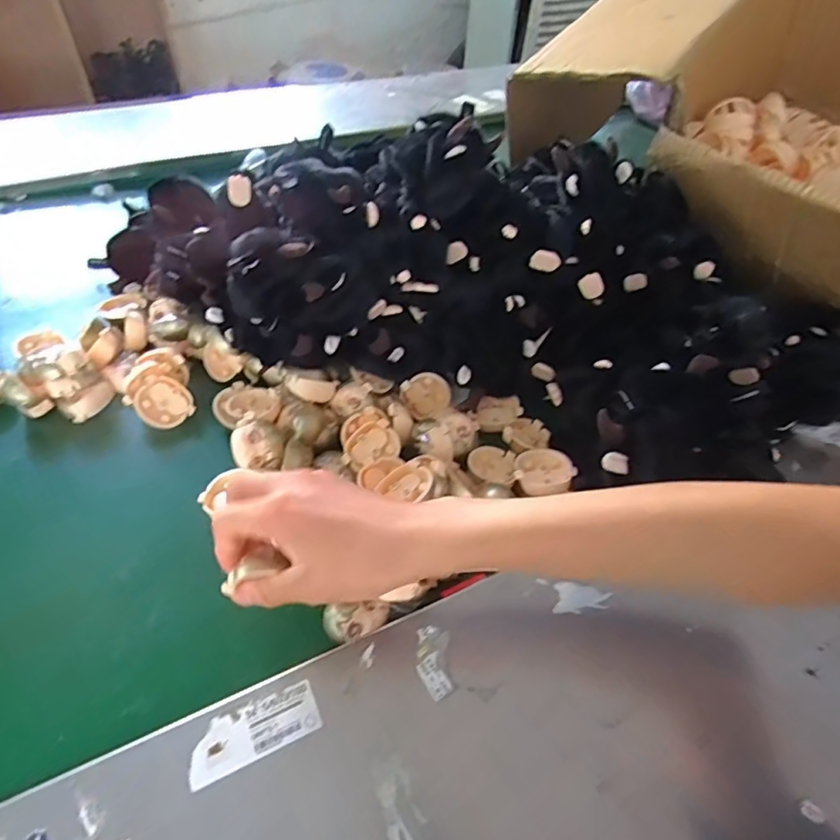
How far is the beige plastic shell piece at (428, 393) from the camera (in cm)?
54.4
